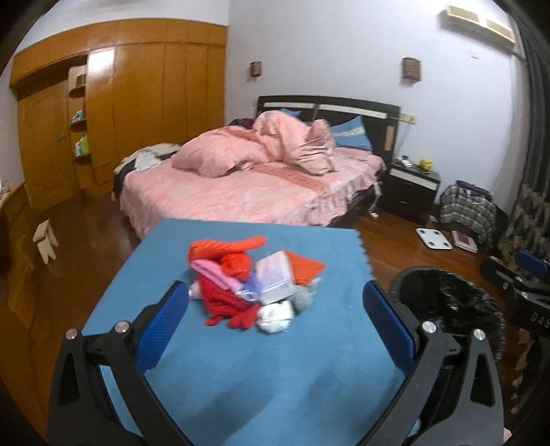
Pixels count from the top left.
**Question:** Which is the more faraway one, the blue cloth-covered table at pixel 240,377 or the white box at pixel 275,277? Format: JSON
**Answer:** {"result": "white box"}

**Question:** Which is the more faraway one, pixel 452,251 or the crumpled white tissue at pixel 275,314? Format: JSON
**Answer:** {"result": "pixel 452,251"}

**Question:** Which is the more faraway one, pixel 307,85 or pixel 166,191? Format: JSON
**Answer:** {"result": "pixel 307,85"}

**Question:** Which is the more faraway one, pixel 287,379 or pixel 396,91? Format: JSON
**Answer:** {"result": "pixel 396,91"}

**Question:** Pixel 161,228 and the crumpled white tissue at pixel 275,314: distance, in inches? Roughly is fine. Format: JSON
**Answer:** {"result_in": 18}

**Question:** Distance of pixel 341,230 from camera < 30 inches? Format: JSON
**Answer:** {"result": true}

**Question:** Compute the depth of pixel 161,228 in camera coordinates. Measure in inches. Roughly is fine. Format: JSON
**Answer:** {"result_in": 23}

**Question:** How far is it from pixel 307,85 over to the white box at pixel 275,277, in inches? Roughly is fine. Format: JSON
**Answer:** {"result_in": 105}

